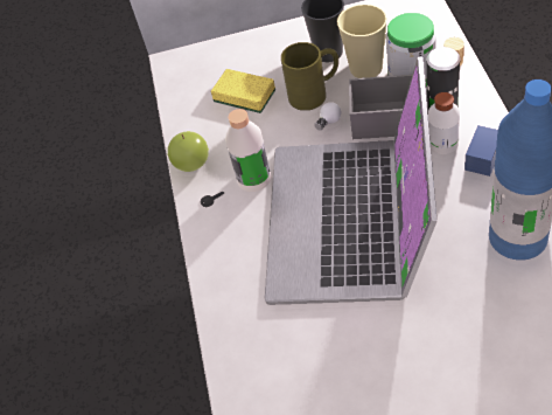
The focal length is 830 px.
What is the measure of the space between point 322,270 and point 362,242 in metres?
0.08

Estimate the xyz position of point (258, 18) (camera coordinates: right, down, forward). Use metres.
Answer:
(-0.037, -0.398, 1.738)

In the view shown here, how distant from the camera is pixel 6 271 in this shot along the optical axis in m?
2.16

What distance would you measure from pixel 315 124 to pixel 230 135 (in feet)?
0.62

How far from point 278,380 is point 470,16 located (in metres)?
1.68

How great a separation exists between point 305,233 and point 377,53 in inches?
14.67

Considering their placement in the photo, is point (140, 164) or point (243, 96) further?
point (140, 164)

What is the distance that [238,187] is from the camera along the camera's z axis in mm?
1382

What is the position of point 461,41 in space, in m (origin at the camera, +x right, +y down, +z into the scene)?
(0.331, -0.296, 1.460)

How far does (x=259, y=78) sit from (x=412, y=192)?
441mm

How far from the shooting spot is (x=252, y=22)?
5.723ft

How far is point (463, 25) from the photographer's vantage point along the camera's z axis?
97.59 inches

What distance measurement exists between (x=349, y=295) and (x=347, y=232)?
113 millimetres

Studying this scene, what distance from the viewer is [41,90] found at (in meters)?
2.57

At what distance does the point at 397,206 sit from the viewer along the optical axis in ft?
4.24

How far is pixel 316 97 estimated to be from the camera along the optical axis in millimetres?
1451

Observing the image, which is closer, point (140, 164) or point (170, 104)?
point (170, 104)

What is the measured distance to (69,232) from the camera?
220.7 cm

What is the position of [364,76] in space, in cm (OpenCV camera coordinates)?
(16.1, -23.7, 148.9)

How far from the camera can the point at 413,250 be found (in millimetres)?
1137
